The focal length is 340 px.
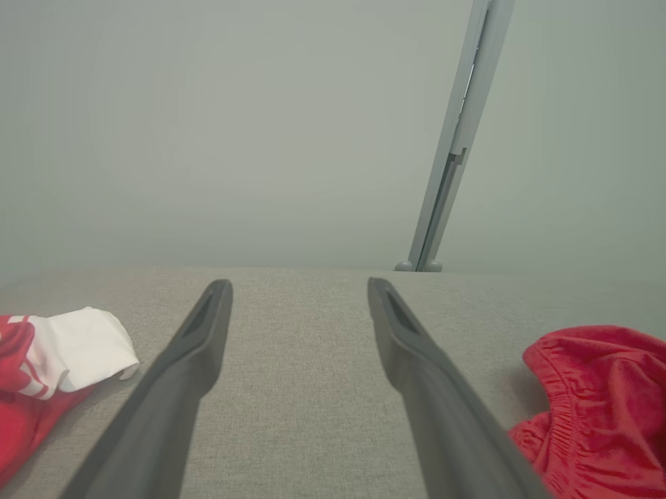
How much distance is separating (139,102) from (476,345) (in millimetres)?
631

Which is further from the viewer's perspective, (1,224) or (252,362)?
(1,224)

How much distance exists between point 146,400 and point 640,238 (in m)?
1.152

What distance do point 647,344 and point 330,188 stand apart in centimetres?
55.0

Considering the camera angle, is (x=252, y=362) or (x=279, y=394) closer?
(x=279, y=394)

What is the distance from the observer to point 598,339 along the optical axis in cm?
26.1

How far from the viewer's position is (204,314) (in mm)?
86

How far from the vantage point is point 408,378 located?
7.6 centimetres

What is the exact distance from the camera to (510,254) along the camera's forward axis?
860 mm

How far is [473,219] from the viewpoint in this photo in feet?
2.635

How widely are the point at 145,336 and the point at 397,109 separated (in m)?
0.580

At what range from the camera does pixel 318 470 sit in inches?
8.45

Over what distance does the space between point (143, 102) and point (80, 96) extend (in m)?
0.102

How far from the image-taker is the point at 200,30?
0.540 metres

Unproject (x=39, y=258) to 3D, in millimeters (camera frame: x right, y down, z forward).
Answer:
(-601, 17, 639)

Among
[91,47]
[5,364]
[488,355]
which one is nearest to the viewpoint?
[5,364]

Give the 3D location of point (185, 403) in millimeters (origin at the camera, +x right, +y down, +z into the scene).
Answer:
(-30, 32, 66)

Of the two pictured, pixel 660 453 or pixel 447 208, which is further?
pixel 447 208

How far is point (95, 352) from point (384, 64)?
622 mm

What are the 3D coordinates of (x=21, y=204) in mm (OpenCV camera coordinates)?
(-590, -87, 589)

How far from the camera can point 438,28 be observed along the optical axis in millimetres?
614

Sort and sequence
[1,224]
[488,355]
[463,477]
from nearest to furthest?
[463,477], [488,355], [1,224]

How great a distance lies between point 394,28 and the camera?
0.600 meters
